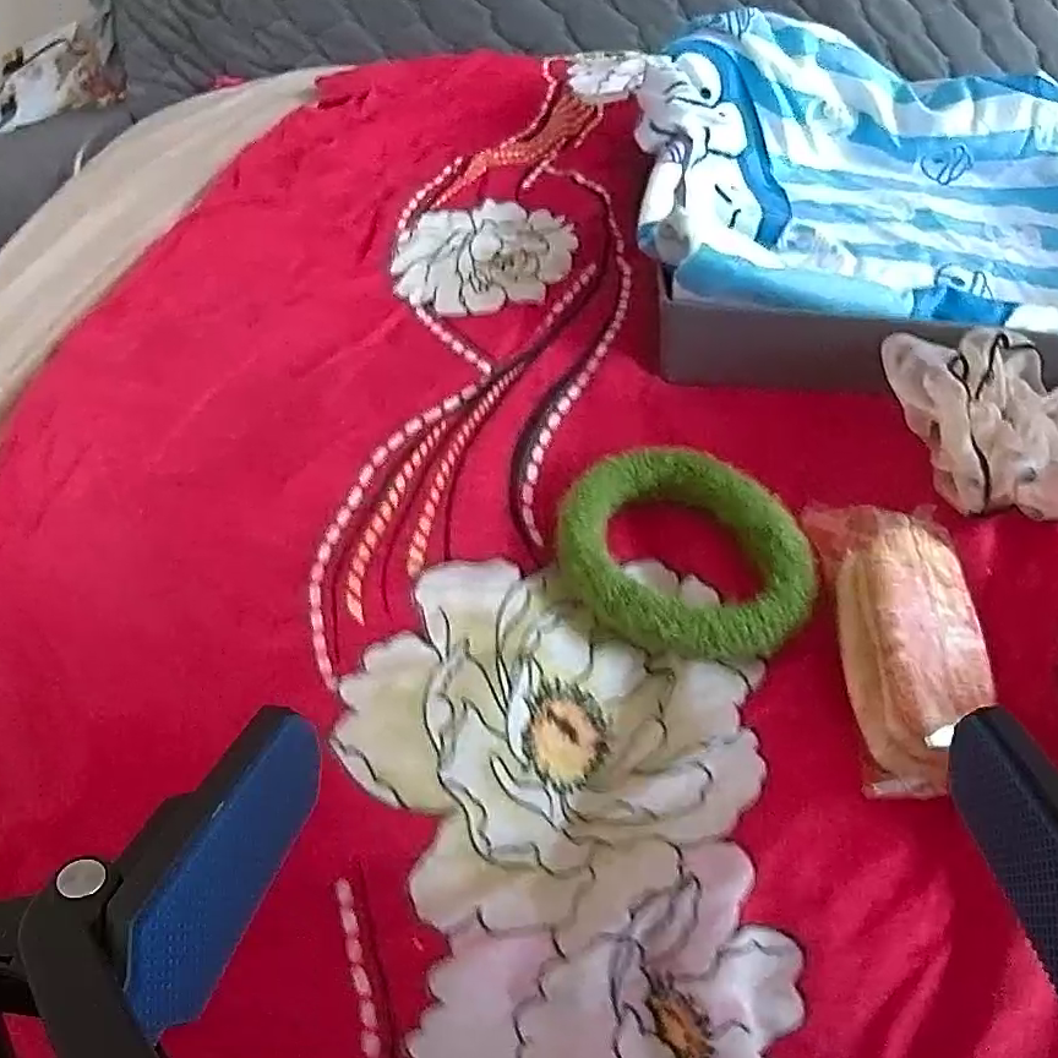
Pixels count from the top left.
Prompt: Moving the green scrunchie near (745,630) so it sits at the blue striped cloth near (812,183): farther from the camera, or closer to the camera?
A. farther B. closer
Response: A

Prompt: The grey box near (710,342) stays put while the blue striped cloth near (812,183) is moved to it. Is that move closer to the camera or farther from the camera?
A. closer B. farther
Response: A

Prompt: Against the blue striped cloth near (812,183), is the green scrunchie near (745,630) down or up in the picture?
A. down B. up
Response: A

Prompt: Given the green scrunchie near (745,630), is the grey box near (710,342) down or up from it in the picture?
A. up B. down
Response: A

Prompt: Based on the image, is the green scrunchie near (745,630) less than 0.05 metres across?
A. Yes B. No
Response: B

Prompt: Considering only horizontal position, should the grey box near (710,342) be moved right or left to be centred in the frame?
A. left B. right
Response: A

